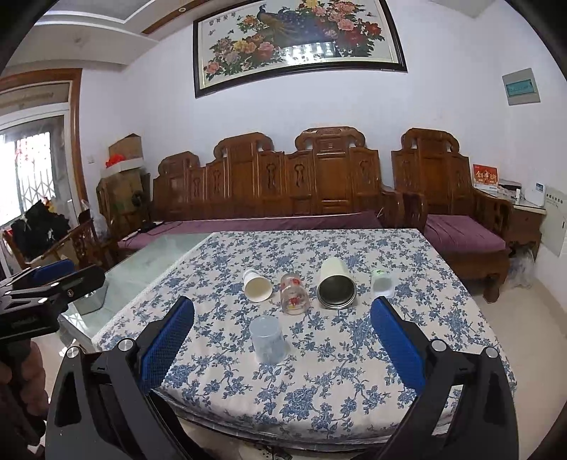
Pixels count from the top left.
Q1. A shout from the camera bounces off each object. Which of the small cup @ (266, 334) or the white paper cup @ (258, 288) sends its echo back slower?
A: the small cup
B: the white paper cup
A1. B: the white paper cup

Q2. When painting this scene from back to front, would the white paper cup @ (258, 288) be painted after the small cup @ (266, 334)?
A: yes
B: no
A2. B: no

